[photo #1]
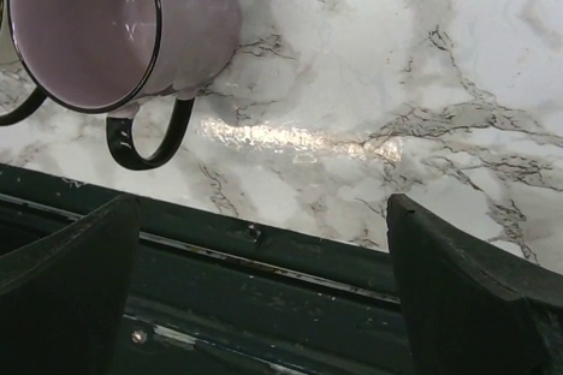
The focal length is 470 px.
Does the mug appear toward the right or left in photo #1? left
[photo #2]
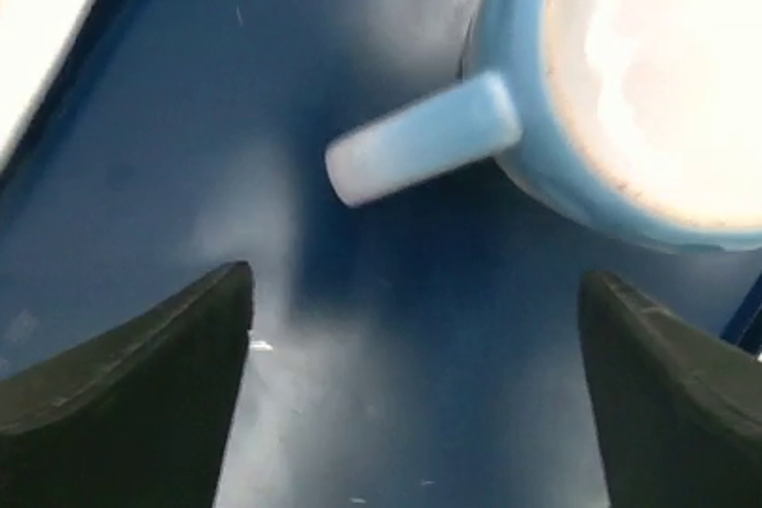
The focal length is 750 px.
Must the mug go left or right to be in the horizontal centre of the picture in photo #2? left
